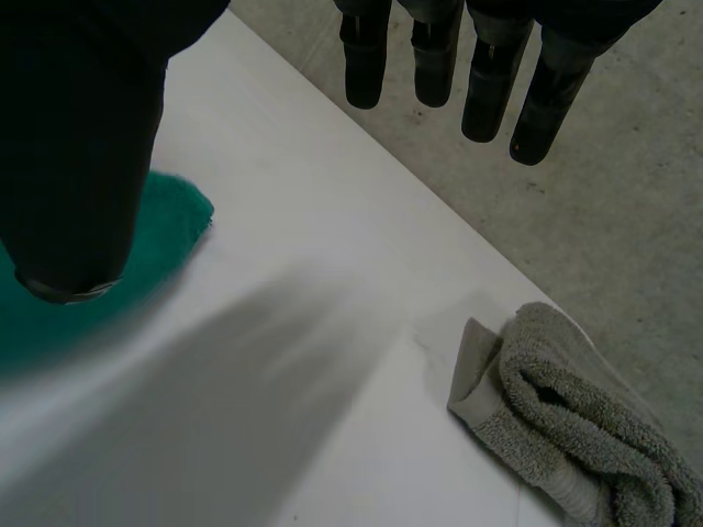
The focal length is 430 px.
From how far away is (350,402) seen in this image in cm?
26.3

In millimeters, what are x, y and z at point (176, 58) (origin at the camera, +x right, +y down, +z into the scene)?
(-185, -218, 465)

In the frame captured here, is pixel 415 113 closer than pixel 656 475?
No

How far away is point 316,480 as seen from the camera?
213 mm

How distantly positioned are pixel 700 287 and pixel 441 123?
0.434 meters

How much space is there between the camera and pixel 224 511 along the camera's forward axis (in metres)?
0.179

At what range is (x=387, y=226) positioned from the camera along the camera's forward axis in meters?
0.481

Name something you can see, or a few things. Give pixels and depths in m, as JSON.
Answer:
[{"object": "grey towel", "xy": [581, 428], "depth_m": 0.281}]

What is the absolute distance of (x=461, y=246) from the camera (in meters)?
0.596

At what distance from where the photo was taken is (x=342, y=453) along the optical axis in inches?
9.16

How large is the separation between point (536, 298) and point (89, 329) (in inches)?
23.38

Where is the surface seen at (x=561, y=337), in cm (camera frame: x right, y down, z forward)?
(19.2, 7.0, 38.7)

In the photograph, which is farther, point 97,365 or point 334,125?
point 334,125

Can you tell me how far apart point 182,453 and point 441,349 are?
0.233 m

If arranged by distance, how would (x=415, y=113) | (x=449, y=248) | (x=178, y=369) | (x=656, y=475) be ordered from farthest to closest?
(x=415, y=113)
(x=449, y=248)
(x=656, y=475)
(x=178, y=369)

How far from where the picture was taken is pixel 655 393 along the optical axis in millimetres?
664

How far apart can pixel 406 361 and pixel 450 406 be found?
0.044 metres

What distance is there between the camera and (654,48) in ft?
1.775
